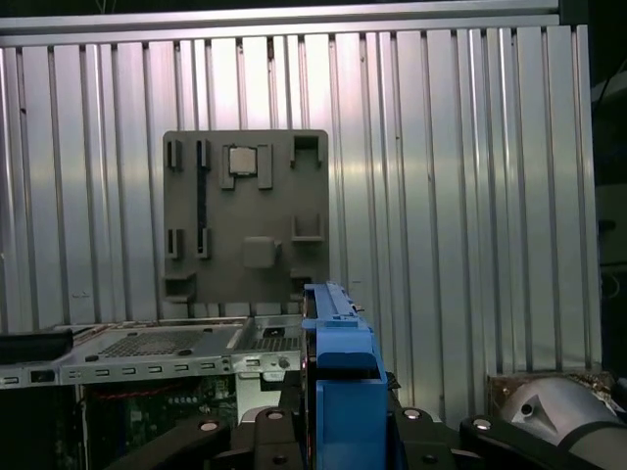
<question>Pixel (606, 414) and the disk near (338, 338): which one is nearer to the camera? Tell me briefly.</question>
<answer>The disk near (338, 338), it seems.</answer>
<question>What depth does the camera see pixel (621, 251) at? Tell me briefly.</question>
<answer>Around 95.8 centimeters.</answer>
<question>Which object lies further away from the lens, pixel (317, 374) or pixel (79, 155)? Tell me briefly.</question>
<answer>Pixel (79, 155), by depth.</answer>
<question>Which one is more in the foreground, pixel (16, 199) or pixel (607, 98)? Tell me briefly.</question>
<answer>Going with pixel (16, 199).</answer>
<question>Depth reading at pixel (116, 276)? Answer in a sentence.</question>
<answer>The camera is 49.6 centimeters from pixel (116, 276).</answer>
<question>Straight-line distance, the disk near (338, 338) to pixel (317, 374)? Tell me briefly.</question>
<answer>Estimated: 1.3 centimeters.</answer>
